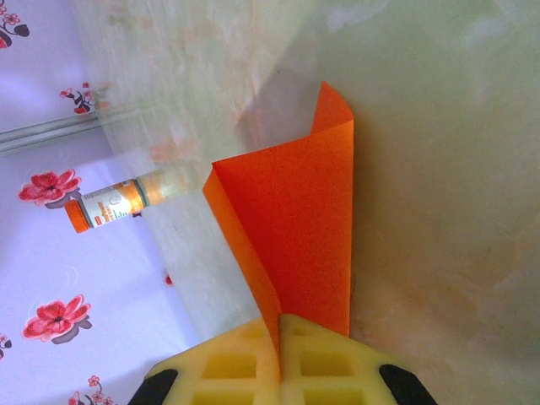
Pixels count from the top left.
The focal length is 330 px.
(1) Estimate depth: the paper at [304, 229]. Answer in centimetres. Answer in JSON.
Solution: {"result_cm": 10.1}
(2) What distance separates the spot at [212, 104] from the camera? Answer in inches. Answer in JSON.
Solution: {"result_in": 6.5}
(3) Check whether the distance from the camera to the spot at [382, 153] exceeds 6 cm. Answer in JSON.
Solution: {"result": true}
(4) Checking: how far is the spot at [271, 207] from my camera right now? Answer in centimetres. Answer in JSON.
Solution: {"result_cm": 10.1}
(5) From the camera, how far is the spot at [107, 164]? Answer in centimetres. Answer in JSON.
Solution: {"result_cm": 75.6}
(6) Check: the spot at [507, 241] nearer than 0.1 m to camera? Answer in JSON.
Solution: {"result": true}
